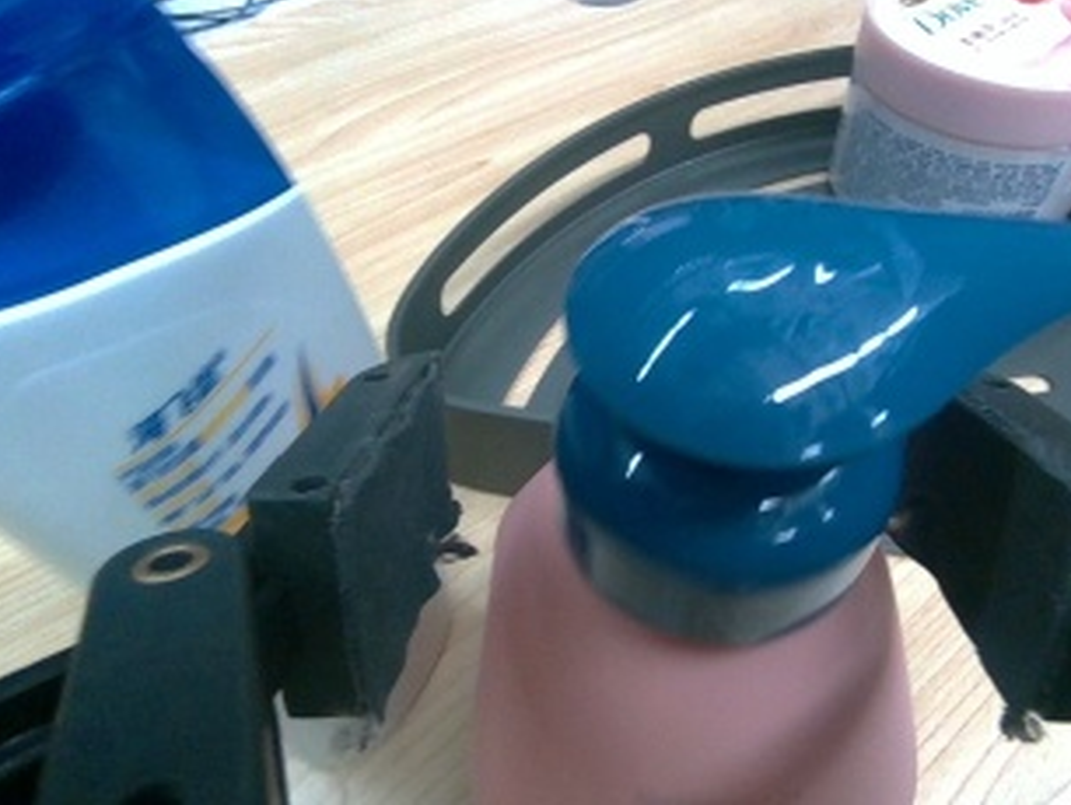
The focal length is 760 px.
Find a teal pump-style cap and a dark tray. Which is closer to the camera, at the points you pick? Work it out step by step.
Teal pump-style cap: pixel (789, 320), depth ≈ 6.5 cm
Dark tray: pixel (484, 334), depth ≈ 26.0 cm
Compare the depths: 6.5 < 26.0
Closer: teal pump-style cap
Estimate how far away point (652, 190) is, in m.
0.305
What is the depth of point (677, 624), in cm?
7.5
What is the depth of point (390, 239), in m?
0.295
